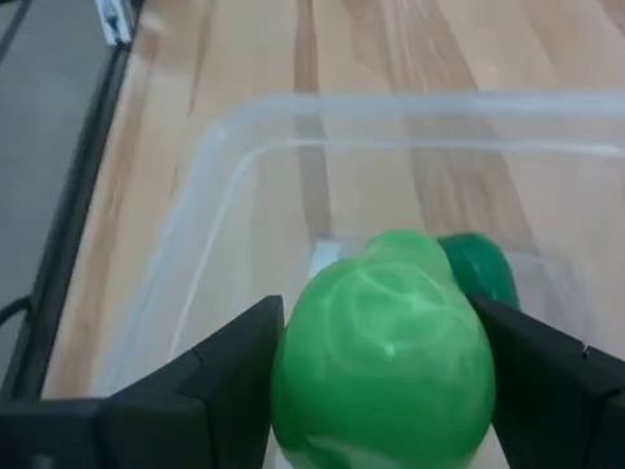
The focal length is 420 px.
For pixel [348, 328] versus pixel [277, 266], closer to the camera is pixel [348, 328].
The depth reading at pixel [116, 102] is 30.6 centimetres.
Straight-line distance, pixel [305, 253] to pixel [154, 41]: 23.8 centimetres.
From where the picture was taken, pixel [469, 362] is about 7.3 centimetres away.
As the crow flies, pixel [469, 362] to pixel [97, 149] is 27.9 centimetres.
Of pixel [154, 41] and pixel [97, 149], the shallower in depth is pixel [97, 149].
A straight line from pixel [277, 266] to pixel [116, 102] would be 19.2 centimetres long.
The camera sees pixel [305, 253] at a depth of 20.5 centimetres.
